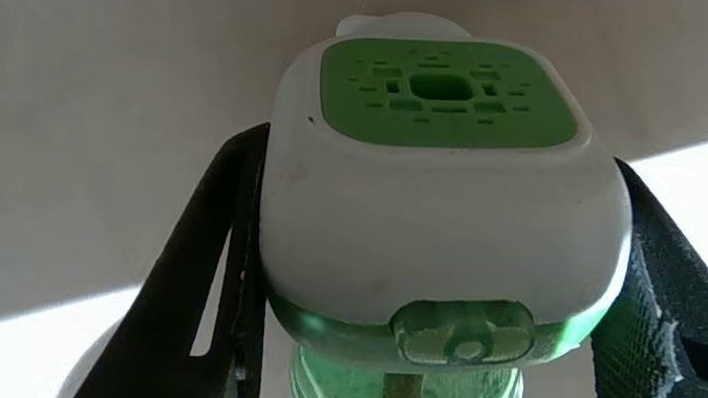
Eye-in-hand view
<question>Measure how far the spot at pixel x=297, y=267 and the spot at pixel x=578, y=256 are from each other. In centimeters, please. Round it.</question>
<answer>4 centimeters.</answer>
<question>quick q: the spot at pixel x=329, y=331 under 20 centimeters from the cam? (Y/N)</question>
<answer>Y.</answer>
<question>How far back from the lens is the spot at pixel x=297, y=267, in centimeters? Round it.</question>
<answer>9 centimeters.</answer>
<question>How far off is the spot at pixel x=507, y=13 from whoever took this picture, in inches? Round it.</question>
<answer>7 inches.</answer>
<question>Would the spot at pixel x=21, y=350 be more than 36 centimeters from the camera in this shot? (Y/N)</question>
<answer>N.</answer>
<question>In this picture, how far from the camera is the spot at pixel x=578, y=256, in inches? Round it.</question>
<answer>3 inches.</answer>
